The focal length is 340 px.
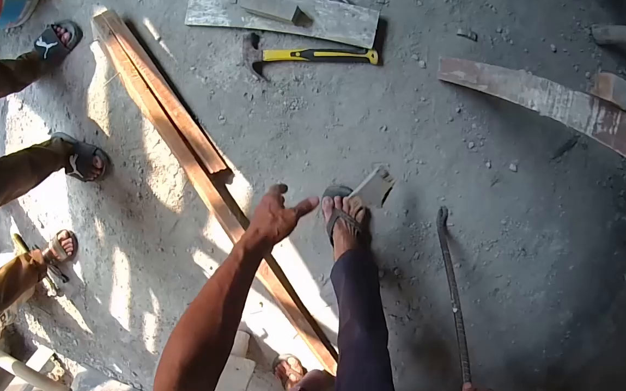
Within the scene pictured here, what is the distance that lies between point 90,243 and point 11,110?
62.5 cm

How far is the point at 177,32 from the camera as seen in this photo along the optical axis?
761mm

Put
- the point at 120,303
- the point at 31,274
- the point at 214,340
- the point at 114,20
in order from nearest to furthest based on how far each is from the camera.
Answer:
the point at 214,340, the point at 114,20, the point at 31,274, the point at 120,303

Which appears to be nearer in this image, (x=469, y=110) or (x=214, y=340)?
(x=214, y=340)

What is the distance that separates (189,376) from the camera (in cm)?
29.4

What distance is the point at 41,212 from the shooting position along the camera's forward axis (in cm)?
97.2

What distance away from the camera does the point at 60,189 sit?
0.936 meters

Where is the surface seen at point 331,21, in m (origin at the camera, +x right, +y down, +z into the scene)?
(0.050, -0.407, 0.704)

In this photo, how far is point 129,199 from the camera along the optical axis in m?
0.932

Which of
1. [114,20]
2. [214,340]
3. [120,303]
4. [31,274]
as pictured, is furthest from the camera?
[120,303]

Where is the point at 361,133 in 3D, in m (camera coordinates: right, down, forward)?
(0.123, -0.158, 0.838)

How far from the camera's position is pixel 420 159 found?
848 mm

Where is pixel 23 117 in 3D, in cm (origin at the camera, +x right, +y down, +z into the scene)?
(-100.3, -33.9, 84.5)

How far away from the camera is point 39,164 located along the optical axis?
2.175 ft

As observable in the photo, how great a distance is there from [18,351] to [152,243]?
1.307 meters

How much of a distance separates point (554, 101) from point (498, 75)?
0.146m

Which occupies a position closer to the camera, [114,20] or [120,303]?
[114,20]

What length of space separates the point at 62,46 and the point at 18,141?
43.0 centimetres

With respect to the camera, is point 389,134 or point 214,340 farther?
point 389,134

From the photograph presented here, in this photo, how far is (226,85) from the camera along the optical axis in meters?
0.818

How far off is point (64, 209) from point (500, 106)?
4.629ft

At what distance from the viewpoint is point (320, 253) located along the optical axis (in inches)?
37.43

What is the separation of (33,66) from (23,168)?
1.305 ft
